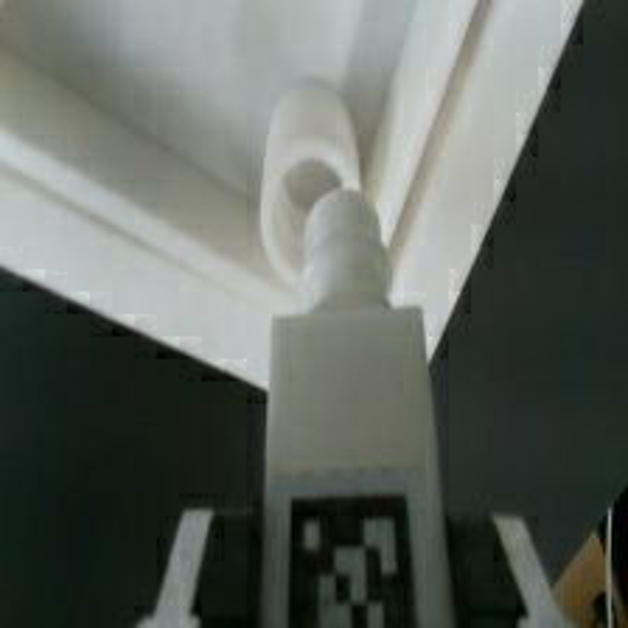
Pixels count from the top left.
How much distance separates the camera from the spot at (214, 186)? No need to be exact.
Around 6 inches
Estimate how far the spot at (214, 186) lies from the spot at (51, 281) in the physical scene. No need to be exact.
Around 2 inches
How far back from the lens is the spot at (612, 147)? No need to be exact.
Around 7 inches
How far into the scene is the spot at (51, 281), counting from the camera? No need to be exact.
Around 6 inches
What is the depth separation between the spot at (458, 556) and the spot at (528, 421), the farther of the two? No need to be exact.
Around 6 inches
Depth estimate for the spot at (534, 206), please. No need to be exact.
Around 7 inches
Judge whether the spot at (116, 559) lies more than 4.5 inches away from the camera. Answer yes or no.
Yes
